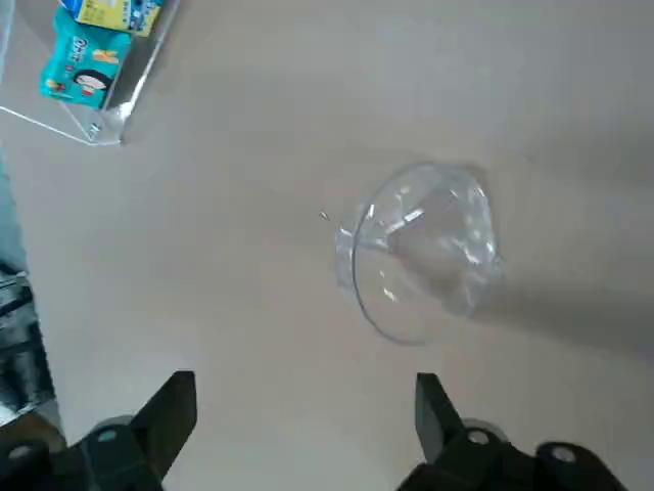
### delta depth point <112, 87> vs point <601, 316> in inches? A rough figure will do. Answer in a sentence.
Along the optical axis, point <112, 87> lies beyond point <601, 316> by 4 inches.

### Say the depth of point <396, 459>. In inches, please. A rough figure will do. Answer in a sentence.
The photo places point <396, 459> at a depth of 15 inches.

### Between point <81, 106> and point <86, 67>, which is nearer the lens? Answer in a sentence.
Weighing point <86, 67> against point <81, 106> for camera distance, the nearer is point <86, 67>.

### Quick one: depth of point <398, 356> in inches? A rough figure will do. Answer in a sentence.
Relative to the camera, point <398, 356> sits at a depth of 13 inches.

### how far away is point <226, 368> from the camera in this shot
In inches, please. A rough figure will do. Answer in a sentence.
Measured from the camera, point <226, 368> is 18 inches away.

